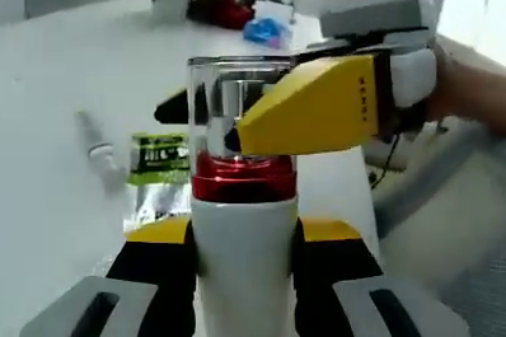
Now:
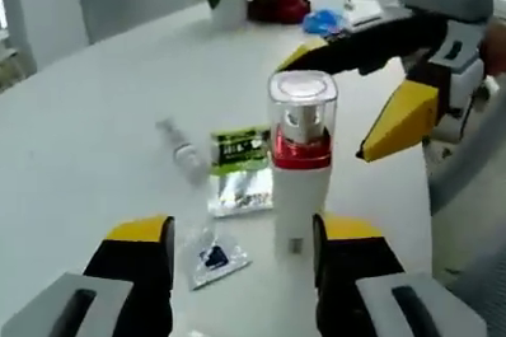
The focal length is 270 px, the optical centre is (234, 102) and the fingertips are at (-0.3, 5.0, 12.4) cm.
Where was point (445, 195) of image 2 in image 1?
[392, 218]
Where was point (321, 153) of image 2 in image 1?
[262, 174]
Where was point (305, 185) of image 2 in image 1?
[239, 214]
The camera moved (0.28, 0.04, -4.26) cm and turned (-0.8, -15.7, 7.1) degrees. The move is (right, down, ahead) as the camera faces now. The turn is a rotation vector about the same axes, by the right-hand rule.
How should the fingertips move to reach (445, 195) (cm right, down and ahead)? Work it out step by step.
Match in image 1: (392, 218)
Lens distortion: too large to triangulate
Depth by eye ≈ 22.1 cm
Right of the camera ≈ 23.8 cm
Down from the camera ≈ 10.5 cm
Offset = (right, down, depth) - fingertips = (23.8, 10.5, 22.1) - (-0.3, 5.0, 12.4) = (24.1, 5.5, 9.7) cm
Is that point where the fingertips would close? no
